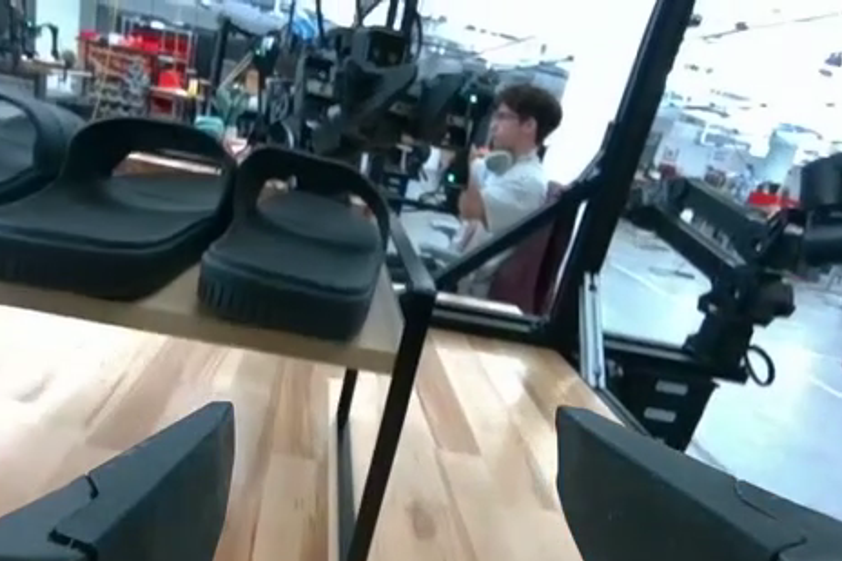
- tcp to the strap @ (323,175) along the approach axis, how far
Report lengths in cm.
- 28.2 cm.
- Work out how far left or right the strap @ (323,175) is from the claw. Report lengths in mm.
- Left by 28 mm.
